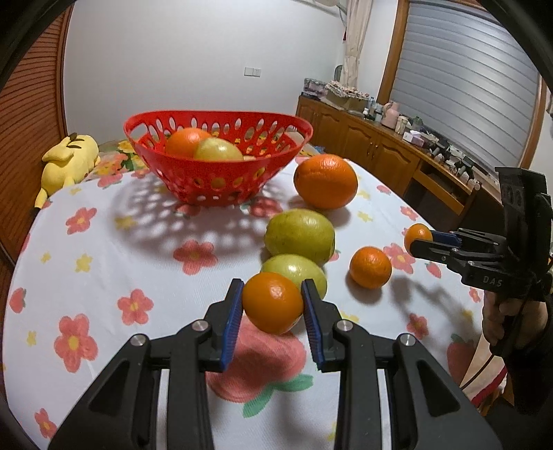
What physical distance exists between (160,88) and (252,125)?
180.6 cm

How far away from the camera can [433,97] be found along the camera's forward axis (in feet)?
3.766

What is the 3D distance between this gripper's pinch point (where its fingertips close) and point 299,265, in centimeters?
3.3

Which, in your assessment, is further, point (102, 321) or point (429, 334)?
point (429, 334)

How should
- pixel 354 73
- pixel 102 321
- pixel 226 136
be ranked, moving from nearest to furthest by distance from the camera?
pixel 102 321 < pixel 226 136 < pixel 354 73

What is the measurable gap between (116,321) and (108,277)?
2.00 inches

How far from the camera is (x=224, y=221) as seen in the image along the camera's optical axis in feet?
0.815

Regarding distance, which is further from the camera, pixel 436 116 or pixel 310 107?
pixel 310 107

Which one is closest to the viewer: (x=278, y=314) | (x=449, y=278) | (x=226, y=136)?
(x=278, y=314)

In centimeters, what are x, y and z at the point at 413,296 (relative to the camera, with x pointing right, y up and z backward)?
(16.7, -7.9, -20.8)

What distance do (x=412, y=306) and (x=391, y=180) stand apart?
140.5 centimetres

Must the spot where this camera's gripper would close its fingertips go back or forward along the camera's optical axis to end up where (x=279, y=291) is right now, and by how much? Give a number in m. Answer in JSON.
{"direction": "back", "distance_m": 0.026}

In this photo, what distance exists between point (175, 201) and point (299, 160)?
0.270 m

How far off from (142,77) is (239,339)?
211.1 centimetres

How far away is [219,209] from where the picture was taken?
0.263 meters

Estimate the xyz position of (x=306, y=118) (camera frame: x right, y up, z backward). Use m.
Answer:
(0.332, 1.190, -2.043)

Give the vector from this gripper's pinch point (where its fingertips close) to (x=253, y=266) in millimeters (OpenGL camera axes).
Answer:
(-21, -1, -77)

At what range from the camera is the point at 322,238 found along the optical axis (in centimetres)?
18.3

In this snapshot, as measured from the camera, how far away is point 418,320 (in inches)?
7.21

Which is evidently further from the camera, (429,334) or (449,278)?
(449,278)

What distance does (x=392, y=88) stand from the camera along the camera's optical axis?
147.7 cm

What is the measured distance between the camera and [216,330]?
75 millimetres

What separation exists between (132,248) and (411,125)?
6.472 feet

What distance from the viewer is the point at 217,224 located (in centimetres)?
24.2

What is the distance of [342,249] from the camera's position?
247 mm

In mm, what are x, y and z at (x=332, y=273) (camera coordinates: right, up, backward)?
(61, -45, -218)

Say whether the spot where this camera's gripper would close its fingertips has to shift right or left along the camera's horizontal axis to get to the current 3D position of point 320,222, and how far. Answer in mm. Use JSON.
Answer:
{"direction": "right", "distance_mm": 42}
